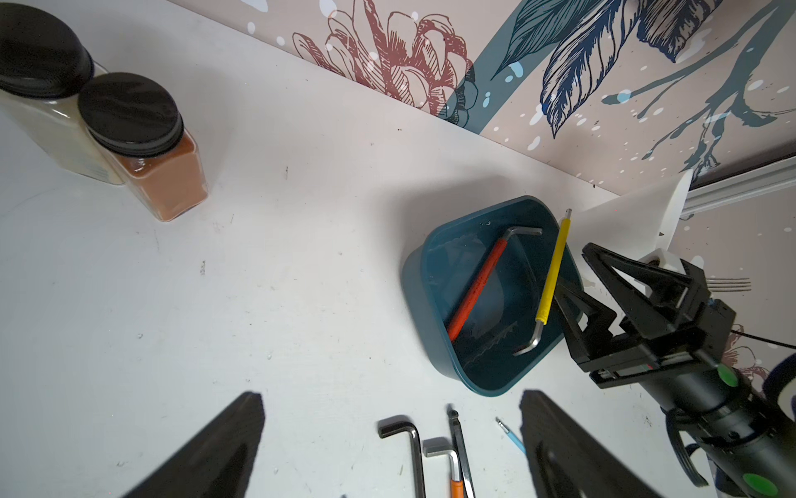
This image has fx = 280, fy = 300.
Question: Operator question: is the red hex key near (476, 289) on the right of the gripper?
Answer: Yes

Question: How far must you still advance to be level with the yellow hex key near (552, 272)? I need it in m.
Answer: 0.184 m

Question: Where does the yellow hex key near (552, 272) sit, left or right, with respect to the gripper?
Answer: Right

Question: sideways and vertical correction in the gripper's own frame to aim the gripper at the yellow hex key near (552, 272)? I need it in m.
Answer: 0.166 m right and 0.068 m down

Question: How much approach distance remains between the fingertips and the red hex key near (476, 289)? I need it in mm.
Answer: 228 mm

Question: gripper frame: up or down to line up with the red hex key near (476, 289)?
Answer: Down

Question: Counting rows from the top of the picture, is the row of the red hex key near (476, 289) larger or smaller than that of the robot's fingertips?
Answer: Smaller

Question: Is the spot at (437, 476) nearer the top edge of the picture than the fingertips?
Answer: No

